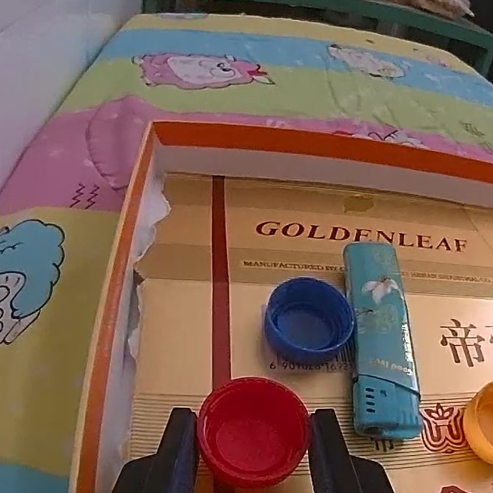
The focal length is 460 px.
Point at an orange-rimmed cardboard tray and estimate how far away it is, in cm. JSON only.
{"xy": [360, 149], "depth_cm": 23.4}
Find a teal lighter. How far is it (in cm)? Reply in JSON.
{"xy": [380, 337], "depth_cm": 15.7}
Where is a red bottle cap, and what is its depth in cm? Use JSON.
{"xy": [255, 441], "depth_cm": 12.1}
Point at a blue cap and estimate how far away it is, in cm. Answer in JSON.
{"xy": [308, 317], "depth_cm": 16.1}
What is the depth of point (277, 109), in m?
0.321
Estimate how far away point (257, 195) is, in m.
0.232
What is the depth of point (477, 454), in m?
0.142
